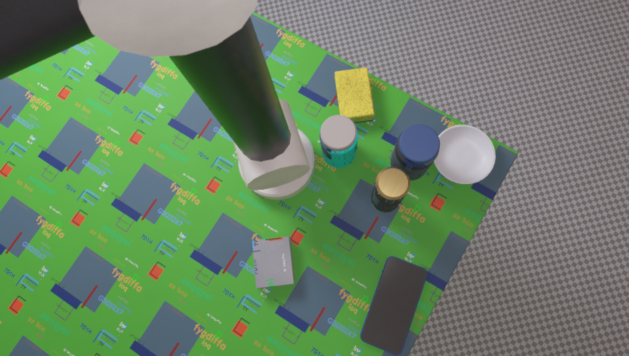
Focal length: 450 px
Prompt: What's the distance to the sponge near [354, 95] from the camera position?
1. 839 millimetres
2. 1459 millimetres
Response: 1

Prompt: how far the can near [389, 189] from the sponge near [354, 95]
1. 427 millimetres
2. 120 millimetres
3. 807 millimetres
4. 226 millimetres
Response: 4

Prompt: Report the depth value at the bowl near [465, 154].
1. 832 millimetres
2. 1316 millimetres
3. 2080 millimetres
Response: 1

